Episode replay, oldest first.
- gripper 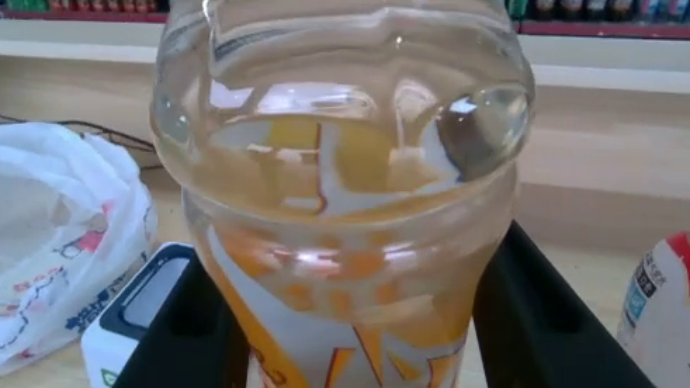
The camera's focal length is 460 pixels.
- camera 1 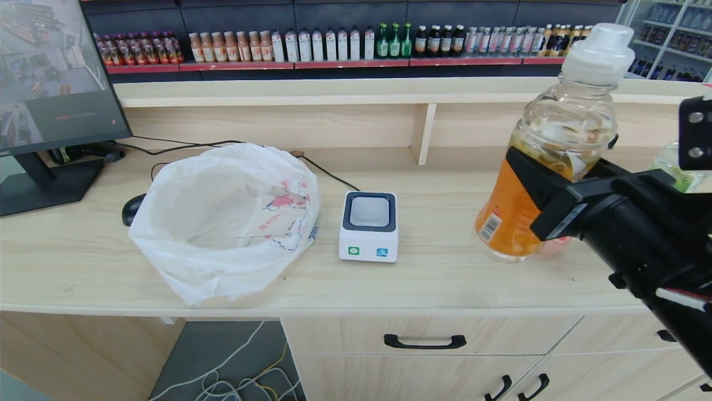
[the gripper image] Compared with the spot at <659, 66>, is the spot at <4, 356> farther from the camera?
No
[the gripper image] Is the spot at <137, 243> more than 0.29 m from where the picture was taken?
Yes
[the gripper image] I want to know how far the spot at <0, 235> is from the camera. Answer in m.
Approx. 0.51 m
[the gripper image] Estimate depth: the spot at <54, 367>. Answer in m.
Approx. 0.35 m
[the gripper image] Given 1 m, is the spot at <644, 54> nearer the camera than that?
Yes
